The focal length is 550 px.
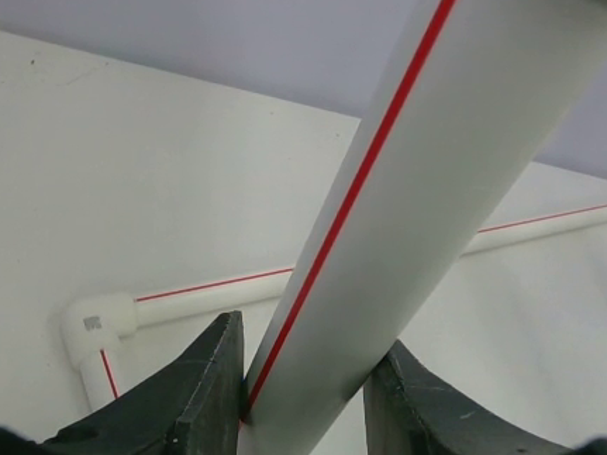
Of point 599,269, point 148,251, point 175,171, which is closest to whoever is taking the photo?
point 148,251

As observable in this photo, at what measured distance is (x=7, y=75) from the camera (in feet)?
1.86

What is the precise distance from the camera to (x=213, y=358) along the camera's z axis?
0.11 meters

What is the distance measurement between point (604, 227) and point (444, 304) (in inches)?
12.89

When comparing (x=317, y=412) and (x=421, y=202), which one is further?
(x=317, y=412)

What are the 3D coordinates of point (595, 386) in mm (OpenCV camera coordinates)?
(277, 151, 512)

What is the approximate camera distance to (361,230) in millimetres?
90

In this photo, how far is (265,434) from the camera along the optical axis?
13.2 cm

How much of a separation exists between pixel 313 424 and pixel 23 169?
1.464ft

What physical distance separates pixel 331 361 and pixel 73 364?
312mm

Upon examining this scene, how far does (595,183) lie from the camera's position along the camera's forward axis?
0.79 meters

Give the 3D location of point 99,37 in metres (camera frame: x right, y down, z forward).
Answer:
(-0.231, -0.214, 0.632)

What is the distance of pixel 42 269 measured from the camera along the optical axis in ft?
1.38

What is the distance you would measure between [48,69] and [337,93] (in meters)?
0.33

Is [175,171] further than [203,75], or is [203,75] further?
[203,75]

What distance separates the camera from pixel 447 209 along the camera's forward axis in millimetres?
84

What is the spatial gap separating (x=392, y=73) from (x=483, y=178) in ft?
0.07

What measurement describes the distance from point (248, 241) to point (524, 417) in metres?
0.29

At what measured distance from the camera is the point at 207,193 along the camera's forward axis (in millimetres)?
533

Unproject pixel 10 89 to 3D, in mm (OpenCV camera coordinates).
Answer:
(-292, -137, 552)

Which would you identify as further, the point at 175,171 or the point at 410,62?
the point at 175,171

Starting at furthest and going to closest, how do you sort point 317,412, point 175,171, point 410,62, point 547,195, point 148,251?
point 547,195
point 175,171
point 148,251
point 317,412
point 410,62

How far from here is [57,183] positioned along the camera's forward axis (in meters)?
0.48
